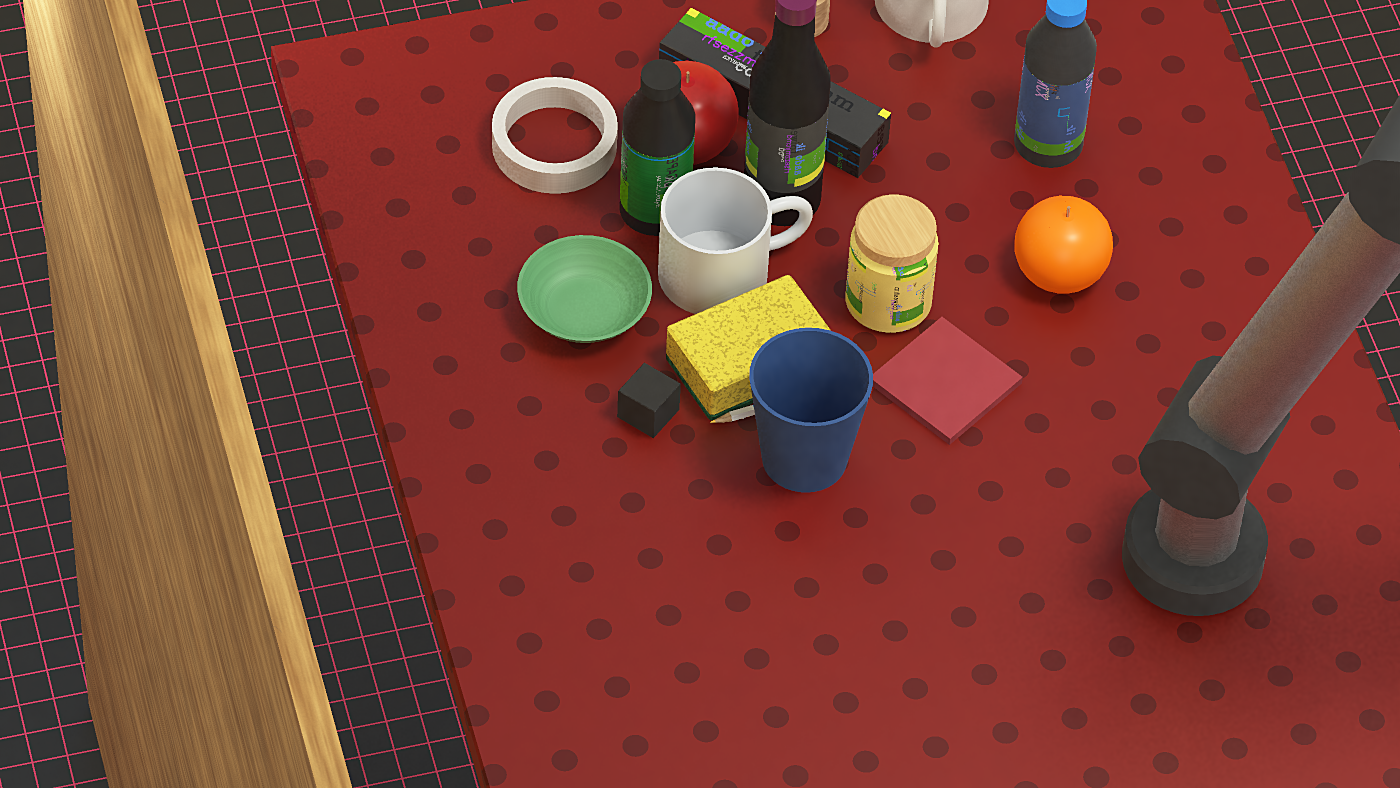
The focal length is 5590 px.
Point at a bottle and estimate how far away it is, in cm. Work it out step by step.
Location: (789, 111)
Opposite edges: (748, 102), (828, 108)
Apparent size = √((828 - 748)² + (108 - 102)²) = 80 px
Physical size ≈ 5.9 cm
Distance from the camera = focal length × physical size / apparent size = 5590 × 5.9 / 80 = 412.3 cm
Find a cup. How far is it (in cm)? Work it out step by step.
Location: (808, 405)
Opposite edges: (776, 482), (826, 330)
Apparent size = √((826 - 776)² + (482 - 330)²) = 160 px
Physical size ≈ 11.9 cm
Distance from the camera = focal length × physical size / apparent size = 5590 × 11.9 / 160 = 415.8 cm
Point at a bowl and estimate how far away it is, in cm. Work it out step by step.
Location: (584, 288)
Opposite edges: (517, 289), (651, 289)
Apparent size = 651 - 517 = 134 px
Physical size ≈ 10.0 cm
Distance from the camera = focal length × physical size / apparent size = 5590 × 10.0 / 134 = 417.2 cm
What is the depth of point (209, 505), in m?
3.552
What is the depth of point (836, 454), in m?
4.053
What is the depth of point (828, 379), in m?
4.087
